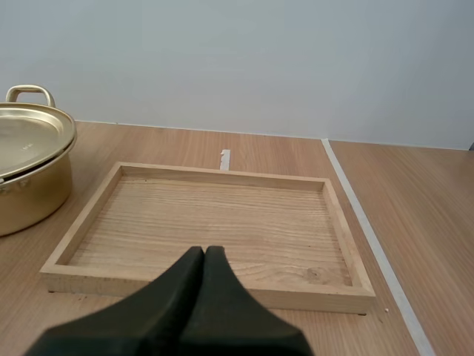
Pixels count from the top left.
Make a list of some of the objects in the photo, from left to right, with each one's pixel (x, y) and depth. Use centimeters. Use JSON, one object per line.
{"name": "gold metal pot", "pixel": [36, 142], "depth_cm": 28.0}
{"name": "wooden tray", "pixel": [289, 241], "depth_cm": 28.4}

